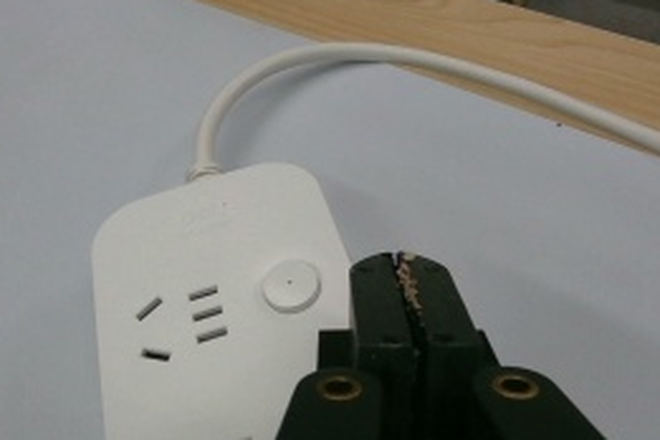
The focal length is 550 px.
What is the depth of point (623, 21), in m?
1.267
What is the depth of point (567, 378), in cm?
15.3
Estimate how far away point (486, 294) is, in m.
0.170
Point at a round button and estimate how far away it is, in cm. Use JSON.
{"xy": [292, 279], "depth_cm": 13.9}
